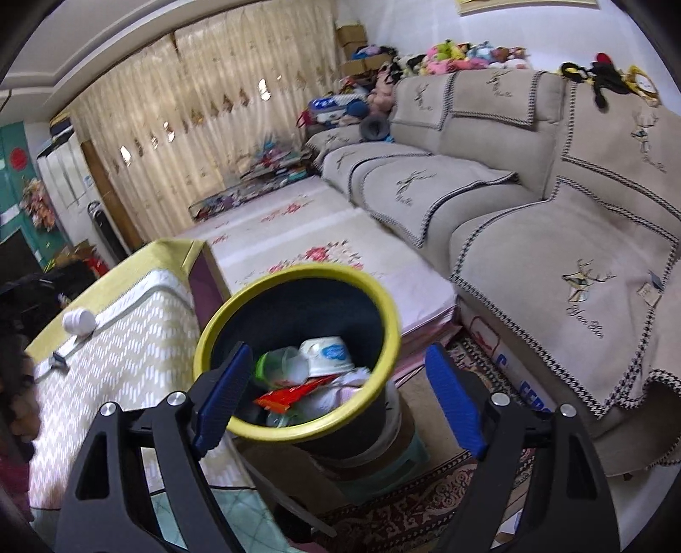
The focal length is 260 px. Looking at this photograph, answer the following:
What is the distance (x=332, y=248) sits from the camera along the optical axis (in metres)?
1.285

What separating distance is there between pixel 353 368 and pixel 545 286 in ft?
1.615

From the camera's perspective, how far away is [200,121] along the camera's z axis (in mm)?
2077

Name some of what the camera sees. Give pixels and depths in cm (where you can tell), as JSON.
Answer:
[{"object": "white cardboard panel", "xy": [517, 381], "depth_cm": 64.0}, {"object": "beige sofa seat cover", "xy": [566, 272]}]

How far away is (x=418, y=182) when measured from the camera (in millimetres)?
965

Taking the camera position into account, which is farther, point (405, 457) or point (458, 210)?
point (458, 210)

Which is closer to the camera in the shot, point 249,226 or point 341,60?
point 249,226

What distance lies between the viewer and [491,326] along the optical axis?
0.715m

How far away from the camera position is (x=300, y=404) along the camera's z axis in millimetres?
299

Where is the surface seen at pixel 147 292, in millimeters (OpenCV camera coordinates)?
(-285, 20, 316)

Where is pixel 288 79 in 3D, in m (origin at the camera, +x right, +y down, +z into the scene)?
(-0.516, -2.058, 2.087)

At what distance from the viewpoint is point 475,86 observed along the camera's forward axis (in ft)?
3.137

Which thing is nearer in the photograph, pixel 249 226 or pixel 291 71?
pixel 249 226

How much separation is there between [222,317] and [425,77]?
191.5 centimetres

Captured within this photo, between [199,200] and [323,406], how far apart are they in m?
2.844

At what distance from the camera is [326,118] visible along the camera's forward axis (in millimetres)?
1923

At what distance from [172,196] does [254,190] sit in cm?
101.5

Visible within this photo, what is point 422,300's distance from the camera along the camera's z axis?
2.884ft
